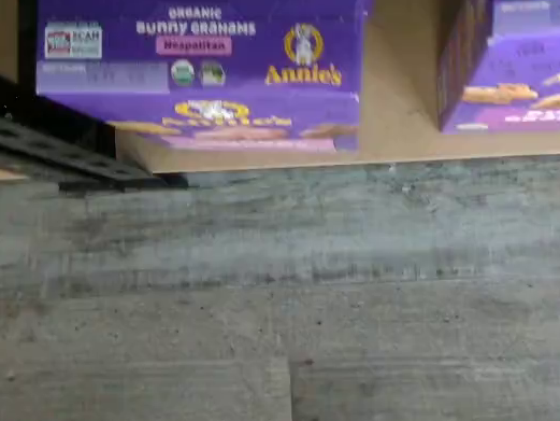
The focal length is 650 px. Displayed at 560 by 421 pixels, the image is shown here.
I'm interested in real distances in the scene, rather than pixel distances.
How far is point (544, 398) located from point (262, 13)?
0.38 m

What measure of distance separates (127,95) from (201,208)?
274mm

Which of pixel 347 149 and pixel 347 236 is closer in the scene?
pixel 347 149

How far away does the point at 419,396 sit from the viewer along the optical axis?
507mm

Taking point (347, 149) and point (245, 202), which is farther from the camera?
point (245, 202)

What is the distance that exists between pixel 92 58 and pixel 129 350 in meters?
0.33

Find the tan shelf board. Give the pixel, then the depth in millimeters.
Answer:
(406, 83), 460 millimeters

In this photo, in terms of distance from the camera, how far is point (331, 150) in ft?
1.46

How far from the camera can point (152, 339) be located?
54.3 cm

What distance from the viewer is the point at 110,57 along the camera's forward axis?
275 millimetres

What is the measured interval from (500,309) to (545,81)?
0.790 ft

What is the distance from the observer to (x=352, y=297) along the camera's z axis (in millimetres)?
522

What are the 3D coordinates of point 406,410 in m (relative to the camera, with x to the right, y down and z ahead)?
(0.100, 0.158, 0.508)

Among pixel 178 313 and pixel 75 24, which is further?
pixel 178 313

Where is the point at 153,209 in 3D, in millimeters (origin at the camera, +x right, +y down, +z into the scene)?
(-107, -1, 554)

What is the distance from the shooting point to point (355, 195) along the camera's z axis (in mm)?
530

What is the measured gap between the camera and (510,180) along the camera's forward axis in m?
0.51

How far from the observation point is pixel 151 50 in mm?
272
